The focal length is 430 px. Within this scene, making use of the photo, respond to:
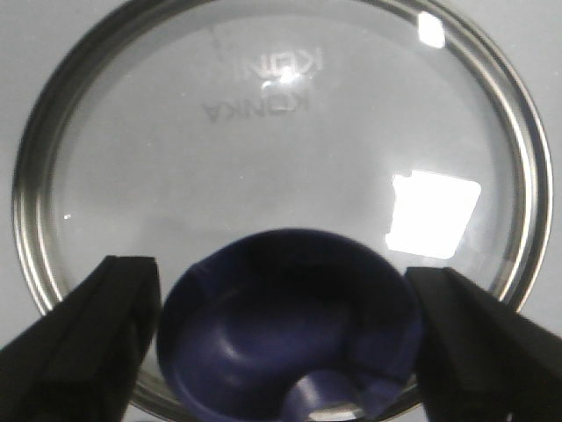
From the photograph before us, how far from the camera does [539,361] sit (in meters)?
0.068

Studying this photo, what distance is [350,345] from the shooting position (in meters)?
0.088

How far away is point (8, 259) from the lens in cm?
15.6

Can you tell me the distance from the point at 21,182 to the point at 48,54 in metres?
0.042

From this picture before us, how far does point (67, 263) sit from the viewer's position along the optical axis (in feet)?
0.509

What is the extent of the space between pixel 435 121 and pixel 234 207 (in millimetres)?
73

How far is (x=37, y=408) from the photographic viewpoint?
0.215 feet

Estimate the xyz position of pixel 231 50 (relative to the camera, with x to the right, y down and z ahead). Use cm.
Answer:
(-1.5, -4.3, 13.2)

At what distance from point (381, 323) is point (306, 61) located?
0.082m

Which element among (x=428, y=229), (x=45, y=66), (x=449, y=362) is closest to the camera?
(x=449, y=362)

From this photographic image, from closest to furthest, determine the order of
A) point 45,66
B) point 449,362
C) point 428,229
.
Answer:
point 449,362
point 45,66
point 428,229

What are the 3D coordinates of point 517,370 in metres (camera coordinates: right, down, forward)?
(0.039, 0.030, 0.073)

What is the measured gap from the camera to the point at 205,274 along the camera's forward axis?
90 millimetres

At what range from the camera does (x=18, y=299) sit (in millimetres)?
162

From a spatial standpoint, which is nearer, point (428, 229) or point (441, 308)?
point (441, 308)

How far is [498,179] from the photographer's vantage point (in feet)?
0.482

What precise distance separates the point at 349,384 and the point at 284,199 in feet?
0.247

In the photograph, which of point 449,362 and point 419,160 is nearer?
point 449,362

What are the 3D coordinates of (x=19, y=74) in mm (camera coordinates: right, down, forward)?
(-81, -36, 133)

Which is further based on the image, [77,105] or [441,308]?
[77,105]

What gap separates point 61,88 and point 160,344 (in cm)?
8.6

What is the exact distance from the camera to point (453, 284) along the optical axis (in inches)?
3.75
